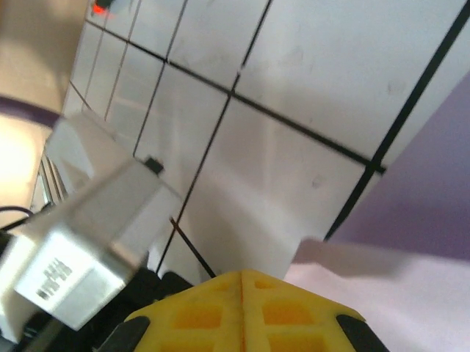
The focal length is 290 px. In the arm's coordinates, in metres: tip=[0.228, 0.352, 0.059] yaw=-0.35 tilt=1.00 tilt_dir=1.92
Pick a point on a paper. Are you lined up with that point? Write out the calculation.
Paper: at (411, 243)
Spot straight below the gripper: (319, 274)
Error right in the picture ≈ 0.038 m
Error up in the picture ≈ 0.013 m
Picture right, in the arm's axes = (cos(yaw), sin(yaw)) = (cos(-0.35), sin(-0.35)) = (0.939, -0.343)
Picture up, in the arm's axes = (-sin(yaw), cos(yaw)) = (0.343, 0.939)
Move = error right · picture right + error up · picture up = 0.038 · (0.939, -0.343) + 0.013 · (0.343, 0.939) = (0.040, -0.001) m
Target = tip + move = (0.228, 0.352) + (0.040, -0.001) = (0.268, 0.351) m
Length of the move = √(0.040² + (-0.001)²) = 0.040 m
Lined up (within 0.02 m)? 0.040 ≥ 0.02, so no
